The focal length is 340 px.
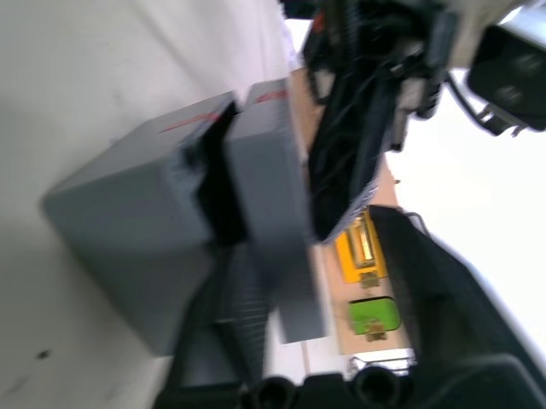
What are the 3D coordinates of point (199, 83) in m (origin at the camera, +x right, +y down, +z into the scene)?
(-0.047, -0.075, 0.207)

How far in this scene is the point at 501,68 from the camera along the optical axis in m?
0.14

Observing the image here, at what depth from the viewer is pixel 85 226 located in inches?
3.47

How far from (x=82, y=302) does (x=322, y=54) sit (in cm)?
13.0

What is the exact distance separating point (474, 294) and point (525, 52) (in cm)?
11.8

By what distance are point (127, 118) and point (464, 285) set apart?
0.403 ft

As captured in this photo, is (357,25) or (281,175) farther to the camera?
(357,25)

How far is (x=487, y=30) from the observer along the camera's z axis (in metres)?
0.14

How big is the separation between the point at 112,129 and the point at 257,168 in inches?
2.70

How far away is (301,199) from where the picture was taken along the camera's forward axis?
8.5cm

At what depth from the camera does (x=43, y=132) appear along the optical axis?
9.0cm

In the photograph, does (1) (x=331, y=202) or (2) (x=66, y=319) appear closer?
(2) (x=66, y=319)

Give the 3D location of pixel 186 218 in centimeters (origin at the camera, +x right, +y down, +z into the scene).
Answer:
(-2.3, 0.4, 8.6)

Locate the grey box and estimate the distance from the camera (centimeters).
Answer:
(128,230), 8.9 centimeters

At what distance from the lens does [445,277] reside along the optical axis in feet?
0.22

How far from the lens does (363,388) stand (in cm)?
5.1

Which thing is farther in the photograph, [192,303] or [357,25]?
[357,25]

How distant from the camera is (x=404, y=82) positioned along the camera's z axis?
13.4 centimetres
